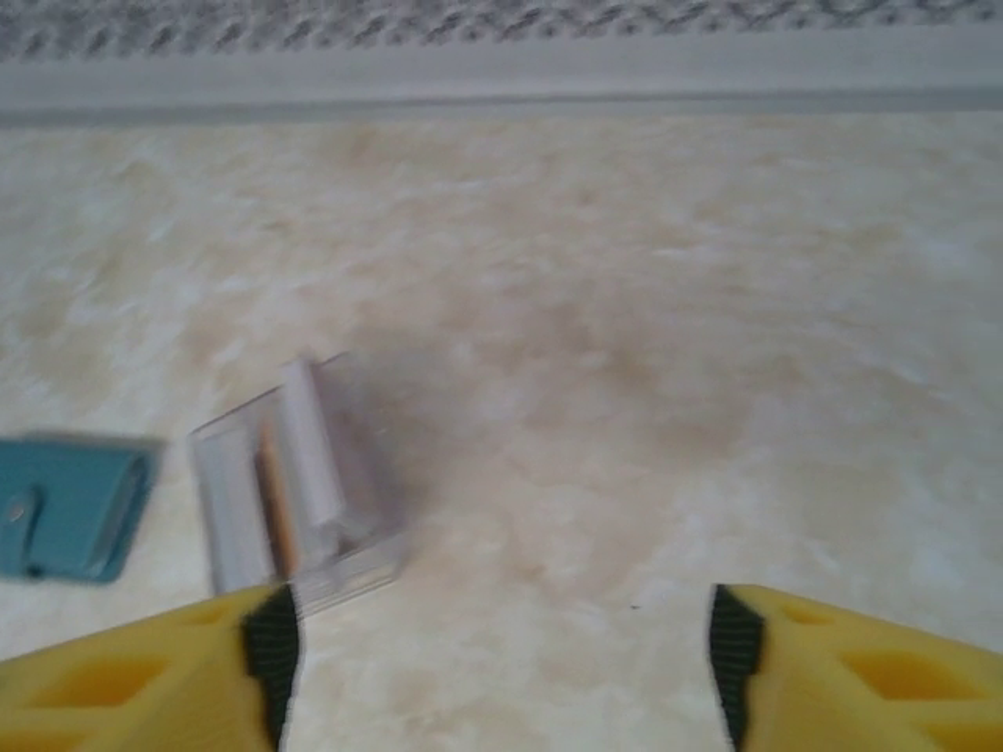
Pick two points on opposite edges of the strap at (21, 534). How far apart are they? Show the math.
Actual span ≈ 4.5 cm
Edges: (21, 492), (21, 575)
Apparent span = 575 − 492 = 83 px
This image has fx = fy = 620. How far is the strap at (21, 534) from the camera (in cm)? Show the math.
Depth = focal length × actual span / apparent span = 620 × 4.5 / 83 = 33.6 cm
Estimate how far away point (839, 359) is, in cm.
35.7
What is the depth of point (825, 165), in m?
0.426
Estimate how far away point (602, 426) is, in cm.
35.4
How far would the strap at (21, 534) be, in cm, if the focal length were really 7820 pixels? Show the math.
Depth = focal length × actual span / apparent span = 7820 × 4.5 / 83 = 424.0 cm
